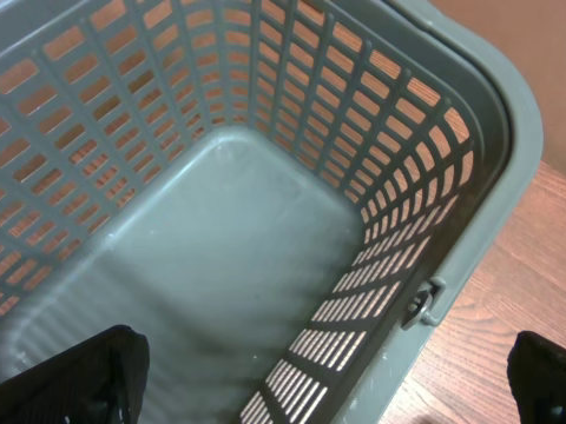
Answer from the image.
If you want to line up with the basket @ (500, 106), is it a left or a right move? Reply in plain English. For the basket @ (500, 106), it's right.
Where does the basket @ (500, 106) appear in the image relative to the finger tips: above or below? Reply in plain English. In the image, the basket @ (500, 106) is above the finger tips.
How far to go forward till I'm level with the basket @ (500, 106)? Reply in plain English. Still 16.5 cm.
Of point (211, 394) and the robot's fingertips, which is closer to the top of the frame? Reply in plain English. The robot's fingertips are closer to the top edge than point (211, 394).
